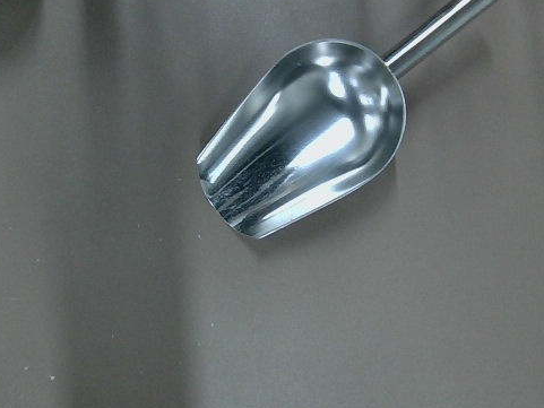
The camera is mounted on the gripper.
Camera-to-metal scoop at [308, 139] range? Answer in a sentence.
The metal scoop at [308, 139] has a depth from the camera of 34.4 cm.
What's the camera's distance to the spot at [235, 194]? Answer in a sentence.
In camera coordinates, the spot at [235, 194] has a depth of 35.3 cm.
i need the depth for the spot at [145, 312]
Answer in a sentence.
The image puts the spot at [145, 312] at a depth of 36.6 cm.
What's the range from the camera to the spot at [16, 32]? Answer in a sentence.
In camera coordinates, the spot at [16, 32] has a depth of 37.3 cm.
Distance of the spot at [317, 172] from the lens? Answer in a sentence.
The distance between the lens and the spot at [317, 172] is 34.3 cm.
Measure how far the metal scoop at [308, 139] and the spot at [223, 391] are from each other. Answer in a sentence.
Between the metal scoop at [308, 139] and the spot at [223, 391], the distance is 18.4 cm.
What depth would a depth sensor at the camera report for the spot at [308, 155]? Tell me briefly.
The spot at [308, 155] sits 34.4 cm from the camera.
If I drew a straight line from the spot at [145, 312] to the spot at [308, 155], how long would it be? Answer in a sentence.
A string stretched from the spot at [145, 312] to the spot at [308, 155] would measure 15.8 cm.
